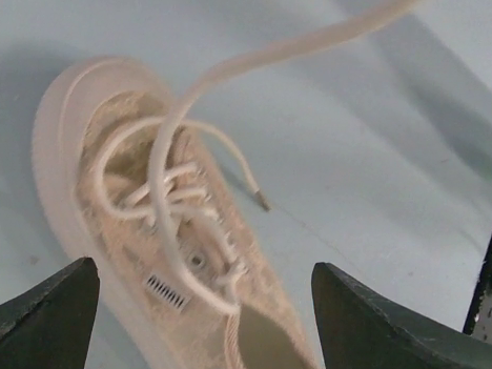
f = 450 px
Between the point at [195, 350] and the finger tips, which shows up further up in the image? In the image, the finger tips appear further up.
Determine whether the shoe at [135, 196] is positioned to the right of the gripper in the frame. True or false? False
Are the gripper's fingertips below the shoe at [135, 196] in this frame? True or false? True.
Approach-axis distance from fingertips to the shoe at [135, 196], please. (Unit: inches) The shoe at [135, 196] is 3.1 inches ahead.
